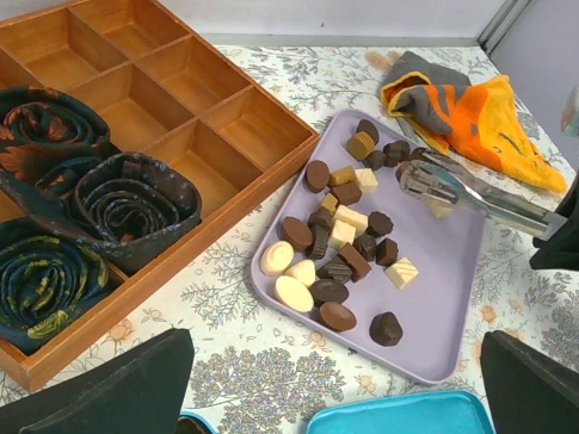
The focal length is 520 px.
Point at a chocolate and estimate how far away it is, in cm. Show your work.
Position in the image: (339, 321)
Edge pixels: (320, 306), (352, 327)
Apparent size = √((352 − 320)² + (327 − 306)²) = 38 px
Real size ≈ 3.5 cm
Depth = focal length × real size / apparent size = 520 × 3.5 / 38 = 47.9 cm
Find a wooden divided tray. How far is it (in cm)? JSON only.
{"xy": [104, 47], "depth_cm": 48.7}
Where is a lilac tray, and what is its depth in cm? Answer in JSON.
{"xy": [437, 242], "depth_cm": 58.6}
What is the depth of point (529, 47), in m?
0.88
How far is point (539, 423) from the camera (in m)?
0.11
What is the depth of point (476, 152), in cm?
69.4
